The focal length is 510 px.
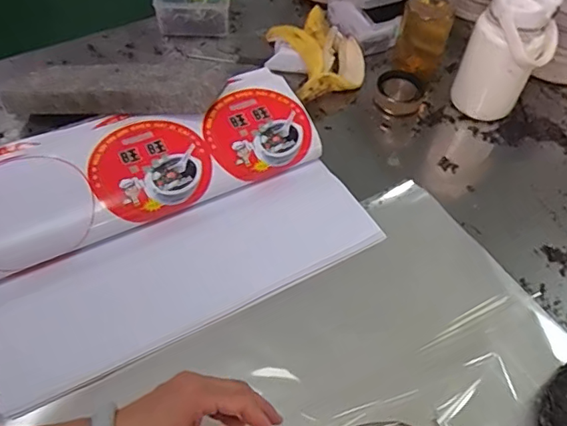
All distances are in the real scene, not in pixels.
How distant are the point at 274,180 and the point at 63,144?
0.274 metres

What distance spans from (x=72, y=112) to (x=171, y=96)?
15.7 cm

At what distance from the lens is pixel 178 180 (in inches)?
25.37

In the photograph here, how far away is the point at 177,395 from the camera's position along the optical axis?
15.91 inches

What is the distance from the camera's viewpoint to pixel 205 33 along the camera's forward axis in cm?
90.0

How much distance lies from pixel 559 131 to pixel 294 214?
0.463m

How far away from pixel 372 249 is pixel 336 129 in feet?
0.741

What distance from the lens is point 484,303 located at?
0.590m

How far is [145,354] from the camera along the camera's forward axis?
54.8cm

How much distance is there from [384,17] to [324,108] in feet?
0.651

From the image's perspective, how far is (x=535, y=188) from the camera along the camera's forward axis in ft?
2.376

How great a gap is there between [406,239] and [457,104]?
304mm

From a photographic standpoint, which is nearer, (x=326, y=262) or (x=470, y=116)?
(x=326, y=262)

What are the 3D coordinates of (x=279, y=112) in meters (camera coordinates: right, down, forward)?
(-0.005, -0.138, 0.702)

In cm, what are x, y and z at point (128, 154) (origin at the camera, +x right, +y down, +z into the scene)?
(-19.5, -7.3, 64.6)

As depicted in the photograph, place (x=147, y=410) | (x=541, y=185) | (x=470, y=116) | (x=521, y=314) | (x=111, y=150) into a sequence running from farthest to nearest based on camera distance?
(x=470, y=116)
(x=541, y=185)
(x=111, y=150)
(x=521, y=314)
(x=147, y=410)

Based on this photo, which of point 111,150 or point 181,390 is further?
point 111,150

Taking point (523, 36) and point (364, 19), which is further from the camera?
point (364, 19)

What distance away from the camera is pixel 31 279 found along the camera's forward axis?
23.80 inches

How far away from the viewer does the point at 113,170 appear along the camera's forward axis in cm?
63.3

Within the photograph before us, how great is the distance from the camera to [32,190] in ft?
2.085

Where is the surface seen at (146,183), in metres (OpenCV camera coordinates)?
(-0.169, -0.036, 0.635)

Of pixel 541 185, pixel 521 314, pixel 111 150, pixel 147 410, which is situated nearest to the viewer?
pixel 147 410
